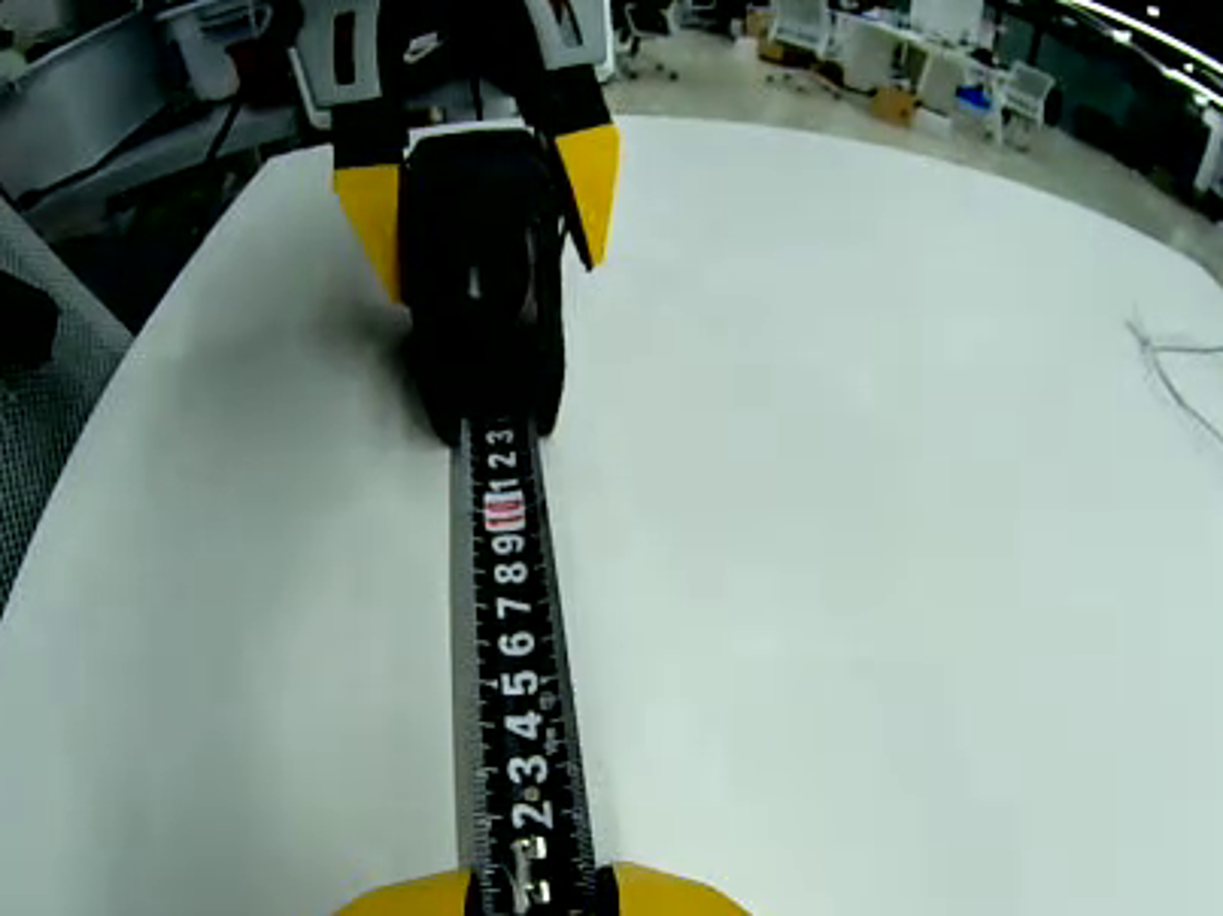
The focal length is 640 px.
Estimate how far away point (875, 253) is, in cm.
26.2
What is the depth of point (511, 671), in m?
0.142
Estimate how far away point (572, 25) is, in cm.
15.1
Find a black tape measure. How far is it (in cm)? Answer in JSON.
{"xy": [529, 835], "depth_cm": 12.0}
